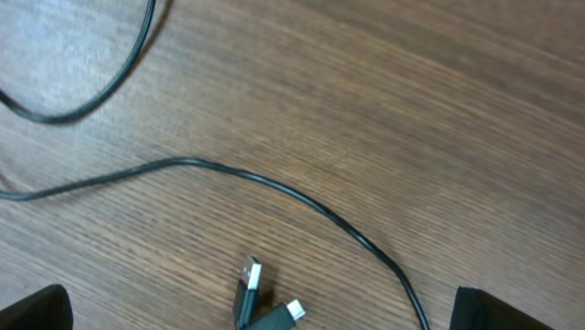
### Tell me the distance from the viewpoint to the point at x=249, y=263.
Around 18.9 centimeters.

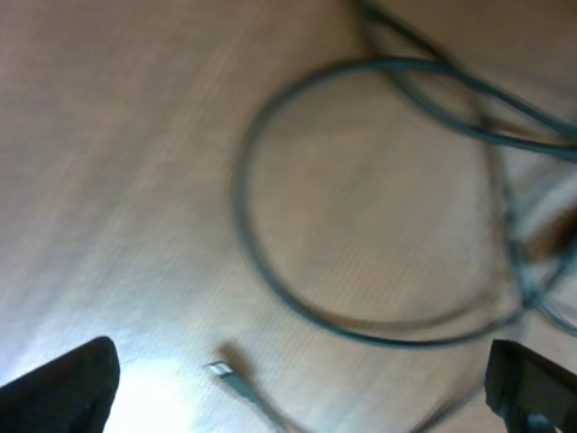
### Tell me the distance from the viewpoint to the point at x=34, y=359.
Around 18.3 centimeters.

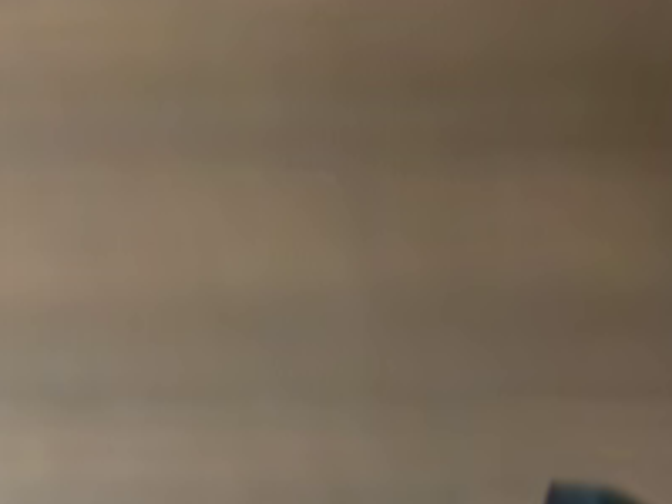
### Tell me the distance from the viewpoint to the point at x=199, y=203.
Around 49.7 centimeters.

